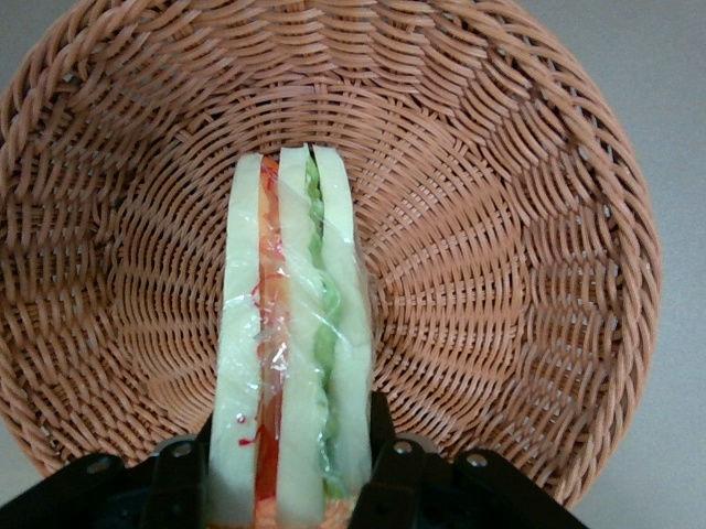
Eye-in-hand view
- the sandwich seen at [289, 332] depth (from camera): 135 millimetres.
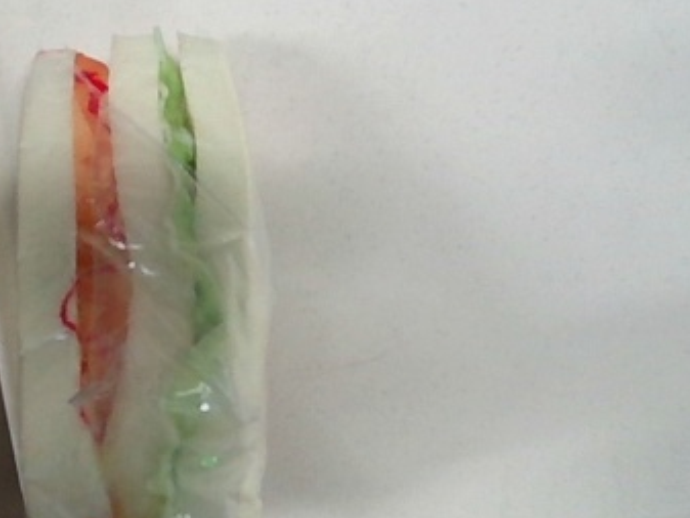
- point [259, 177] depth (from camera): 233 millimetres.
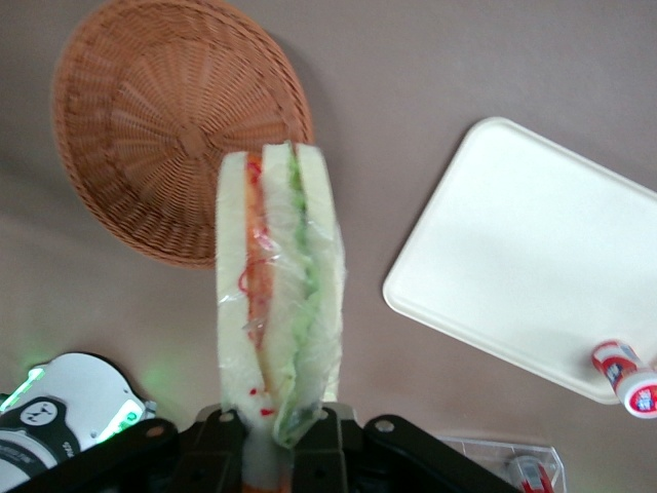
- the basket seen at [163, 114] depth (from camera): 463 millimetres.
